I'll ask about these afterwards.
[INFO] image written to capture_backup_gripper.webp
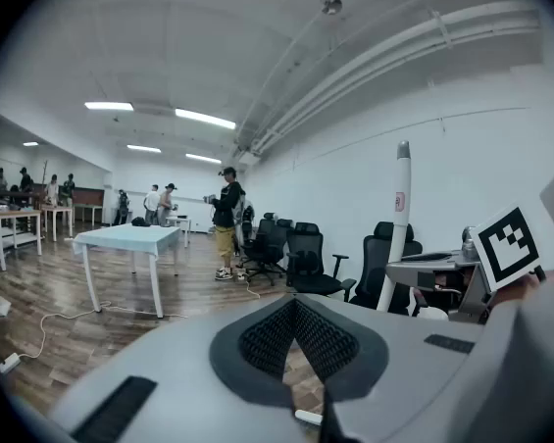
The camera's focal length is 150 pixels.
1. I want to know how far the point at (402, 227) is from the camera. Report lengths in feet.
0.5
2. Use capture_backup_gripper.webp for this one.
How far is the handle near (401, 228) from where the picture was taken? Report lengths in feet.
0.5
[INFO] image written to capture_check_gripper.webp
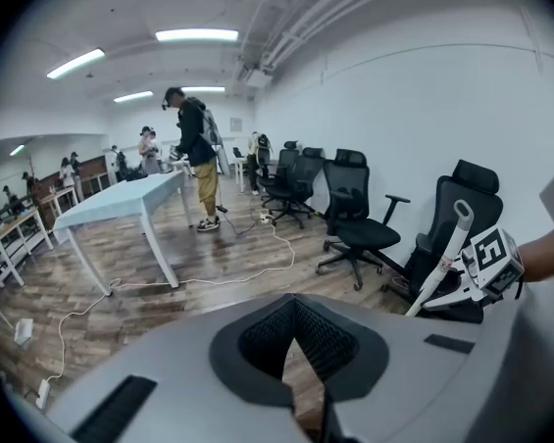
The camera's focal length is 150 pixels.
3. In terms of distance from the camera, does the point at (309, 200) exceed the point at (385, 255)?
yes
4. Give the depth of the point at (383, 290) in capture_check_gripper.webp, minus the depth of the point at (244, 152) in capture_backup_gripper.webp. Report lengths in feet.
-10.2
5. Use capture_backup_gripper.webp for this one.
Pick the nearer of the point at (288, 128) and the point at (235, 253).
point at (288, 128)
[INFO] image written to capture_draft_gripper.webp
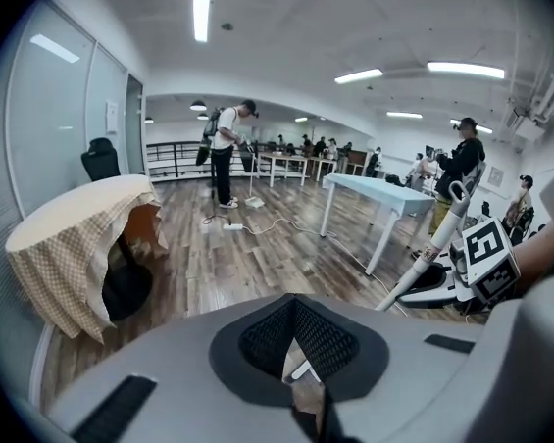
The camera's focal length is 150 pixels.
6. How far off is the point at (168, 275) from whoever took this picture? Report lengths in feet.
3.4
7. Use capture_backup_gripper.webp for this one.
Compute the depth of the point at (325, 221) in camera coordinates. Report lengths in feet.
6.7
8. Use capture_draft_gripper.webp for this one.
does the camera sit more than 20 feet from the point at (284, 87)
no
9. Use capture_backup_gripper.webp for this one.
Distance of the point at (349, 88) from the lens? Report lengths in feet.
4.3
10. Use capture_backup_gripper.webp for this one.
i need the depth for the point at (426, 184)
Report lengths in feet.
3.0
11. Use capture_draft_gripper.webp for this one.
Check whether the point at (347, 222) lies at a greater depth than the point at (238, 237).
yes
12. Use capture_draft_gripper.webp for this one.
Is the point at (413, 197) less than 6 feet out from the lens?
yes
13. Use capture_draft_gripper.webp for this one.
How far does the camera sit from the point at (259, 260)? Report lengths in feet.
4.3
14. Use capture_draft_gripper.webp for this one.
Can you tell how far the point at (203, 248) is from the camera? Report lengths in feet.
4.5
